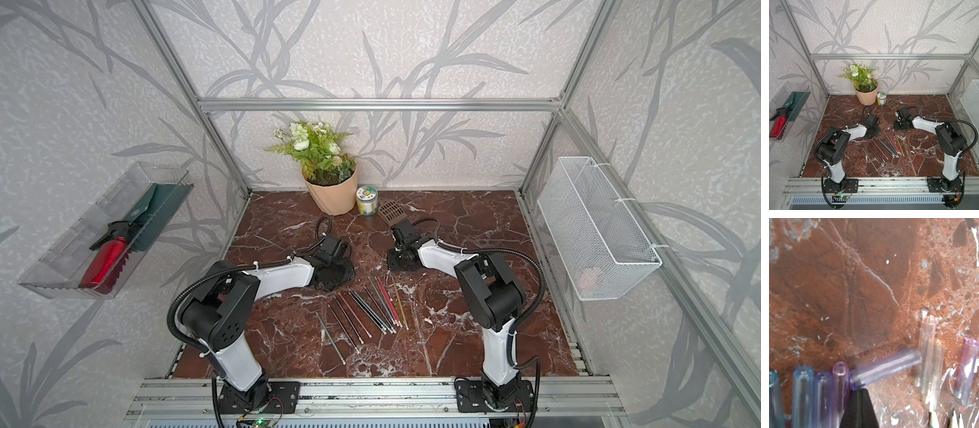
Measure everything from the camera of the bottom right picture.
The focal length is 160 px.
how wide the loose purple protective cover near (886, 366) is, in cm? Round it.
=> 1
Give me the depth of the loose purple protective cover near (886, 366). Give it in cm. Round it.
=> 10
